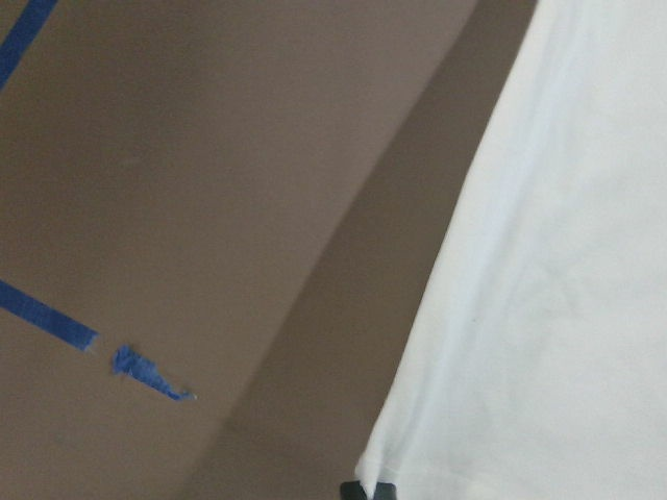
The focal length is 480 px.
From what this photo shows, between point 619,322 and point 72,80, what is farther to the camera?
point 619,322

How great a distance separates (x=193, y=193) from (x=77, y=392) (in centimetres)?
10.1

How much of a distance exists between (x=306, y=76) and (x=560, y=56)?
11.9 centimetres

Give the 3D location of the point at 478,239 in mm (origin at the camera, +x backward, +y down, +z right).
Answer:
(-217, -6, 65)

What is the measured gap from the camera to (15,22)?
0.682 ft

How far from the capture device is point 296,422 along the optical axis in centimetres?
22.0

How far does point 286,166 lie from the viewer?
21.8 centimetres

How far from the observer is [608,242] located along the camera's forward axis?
230 mm

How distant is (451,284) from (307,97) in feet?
0.345

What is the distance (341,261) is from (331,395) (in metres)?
0.061

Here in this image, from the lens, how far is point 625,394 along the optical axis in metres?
0.230

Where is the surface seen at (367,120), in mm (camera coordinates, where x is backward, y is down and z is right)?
(-221, -60, 15)

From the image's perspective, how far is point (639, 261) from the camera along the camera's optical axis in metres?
0.232

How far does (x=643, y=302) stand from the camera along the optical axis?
23.2 cm

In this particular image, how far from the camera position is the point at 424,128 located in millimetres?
223

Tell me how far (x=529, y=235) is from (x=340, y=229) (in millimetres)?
89

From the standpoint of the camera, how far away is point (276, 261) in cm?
21.9

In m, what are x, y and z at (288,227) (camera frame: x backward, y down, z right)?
(-0.219, -0.011, -0.021)

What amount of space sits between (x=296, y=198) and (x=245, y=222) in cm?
2.5

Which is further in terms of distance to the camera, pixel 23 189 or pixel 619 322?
pixel 619 322
